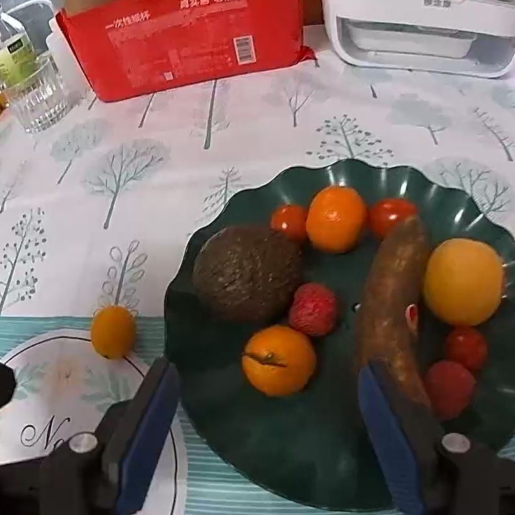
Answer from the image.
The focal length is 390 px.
**Which way in the image would the bright orange mandarin at (338, 215) need to slide to cover the yellow fruit at (464, 277), right or left?**
right

**In the picture, if the bright orange mandarin at (338, 215) slid a little to the left, would the sideways gap between the bright orange mandarin at (338, 215) and the yellow fruit at (464, 277) widen?**
yes

